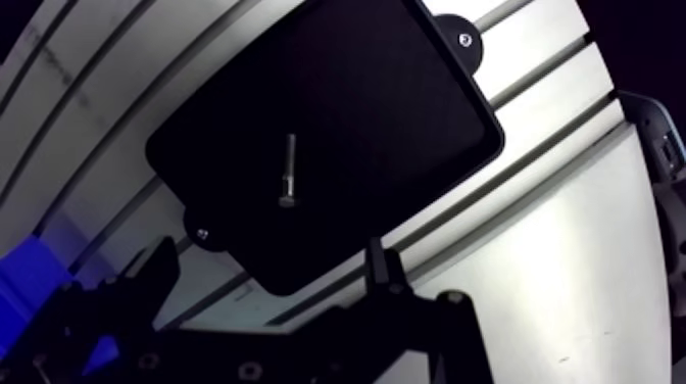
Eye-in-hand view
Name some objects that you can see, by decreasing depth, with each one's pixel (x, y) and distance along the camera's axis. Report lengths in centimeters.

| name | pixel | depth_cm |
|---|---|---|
| silver metal bolt | [287, 200] | 24.8 |
| black rectangular tray | [343, 121] | 24.5 |
| silver metal bolt | [455, 296] | 11.9 |
| silver metal bolt | [150, 362] | 8.1 |

